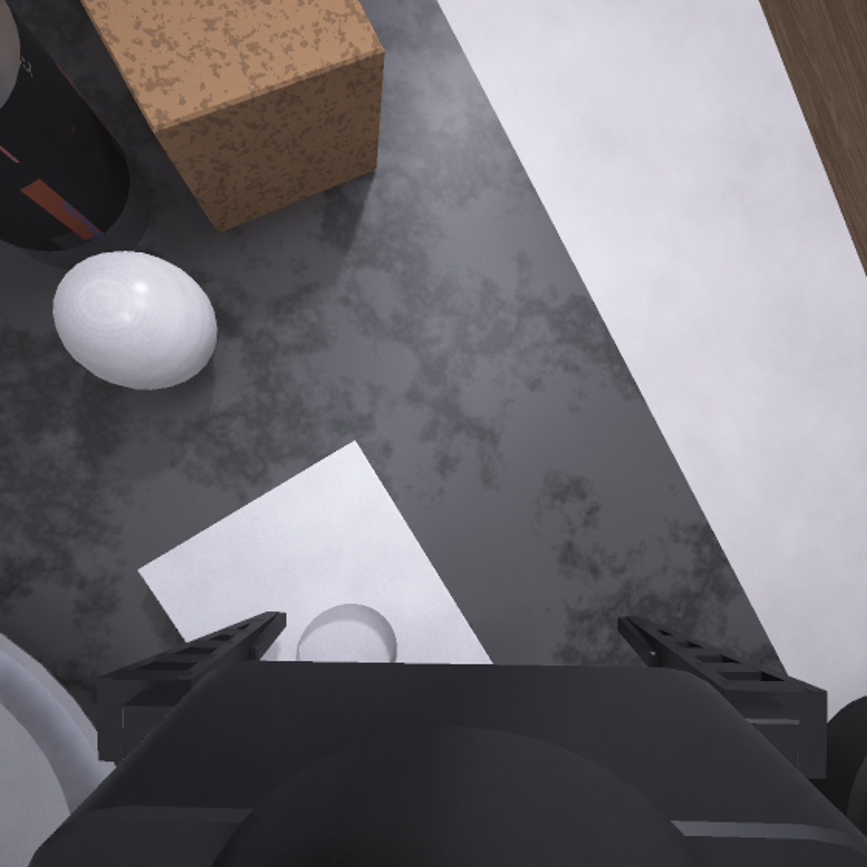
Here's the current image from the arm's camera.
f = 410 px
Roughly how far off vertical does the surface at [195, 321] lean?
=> approximately 25 degrees
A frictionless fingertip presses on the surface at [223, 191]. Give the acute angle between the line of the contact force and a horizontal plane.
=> approximately 0 degrees
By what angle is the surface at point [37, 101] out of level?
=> approximately 90 degrees
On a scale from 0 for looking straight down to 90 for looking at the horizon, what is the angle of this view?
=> approximately 11 degrees
